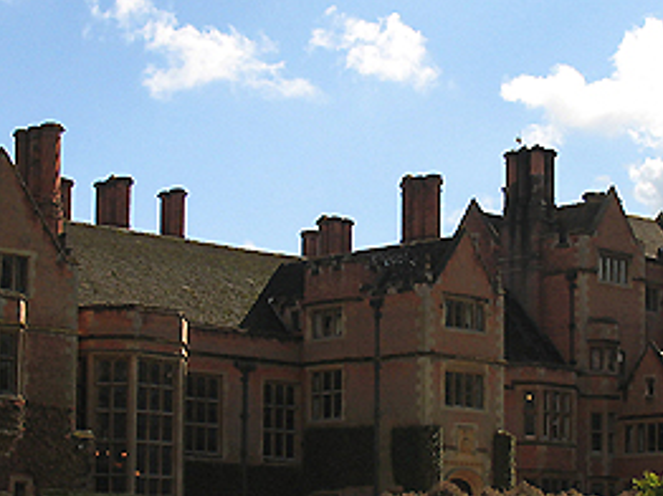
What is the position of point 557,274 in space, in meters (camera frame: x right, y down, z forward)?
(9.15, 1.08, 66.47)

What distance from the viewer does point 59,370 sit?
45329 mm

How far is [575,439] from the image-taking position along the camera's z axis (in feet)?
210

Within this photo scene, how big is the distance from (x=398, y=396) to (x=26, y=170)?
543 inches

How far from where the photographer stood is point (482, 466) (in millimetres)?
53761

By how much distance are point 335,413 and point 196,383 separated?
5045 millimetres

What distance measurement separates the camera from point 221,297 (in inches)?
2204

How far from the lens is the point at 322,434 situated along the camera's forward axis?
5420 cm

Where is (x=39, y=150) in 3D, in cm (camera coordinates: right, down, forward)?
(-843, -280, 4808)

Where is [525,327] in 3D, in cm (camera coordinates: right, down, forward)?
(762, 314, 6463)

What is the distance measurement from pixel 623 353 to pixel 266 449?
20.2 meters

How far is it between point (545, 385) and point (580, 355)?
4.22 m

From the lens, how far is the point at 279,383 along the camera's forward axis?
54.6 meters

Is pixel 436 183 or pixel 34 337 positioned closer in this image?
pixel 34 337

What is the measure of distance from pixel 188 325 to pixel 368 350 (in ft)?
20.3

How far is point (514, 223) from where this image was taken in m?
68.3

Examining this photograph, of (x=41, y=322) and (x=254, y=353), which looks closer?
(x=41, y=322)

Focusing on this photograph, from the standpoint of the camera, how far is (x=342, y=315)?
54.8 m

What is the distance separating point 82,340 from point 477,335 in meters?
14.1

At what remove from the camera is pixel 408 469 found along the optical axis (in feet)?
171
